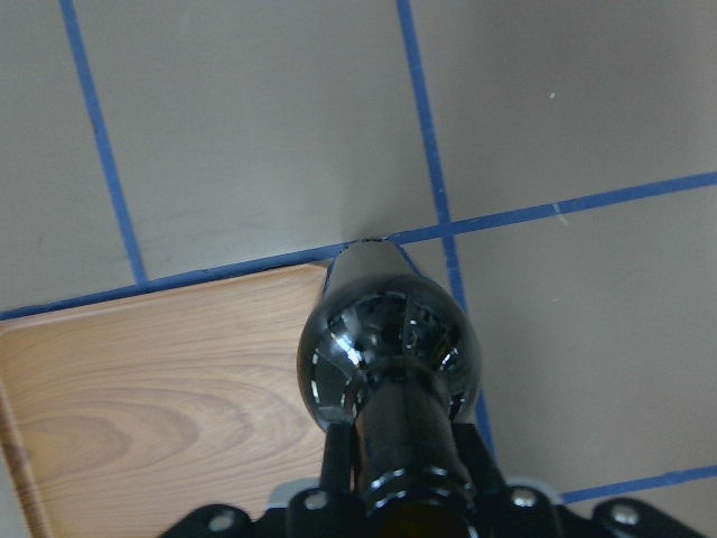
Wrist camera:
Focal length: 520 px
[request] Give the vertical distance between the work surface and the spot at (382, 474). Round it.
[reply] Approximately 29 centimeters
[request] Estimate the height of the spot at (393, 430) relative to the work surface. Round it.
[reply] Approximately 27 centimeters
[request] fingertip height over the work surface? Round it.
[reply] Approximately 25 centimeters
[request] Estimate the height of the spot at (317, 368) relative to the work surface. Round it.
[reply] Approximately 22 centimeters
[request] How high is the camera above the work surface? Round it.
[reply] Approximately 40 centimeters
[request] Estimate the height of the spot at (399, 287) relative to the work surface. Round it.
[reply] Approximately 21 centimeters
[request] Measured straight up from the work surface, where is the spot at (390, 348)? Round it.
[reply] Approximately 23 centimeters
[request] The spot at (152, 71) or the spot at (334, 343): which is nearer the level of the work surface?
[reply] The spot at (152, 71)
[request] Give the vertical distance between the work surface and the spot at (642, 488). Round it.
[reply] Approximately 0 centimeters
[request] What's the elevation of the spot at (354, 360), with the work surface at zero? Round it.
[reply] Approximately 23 centimeters
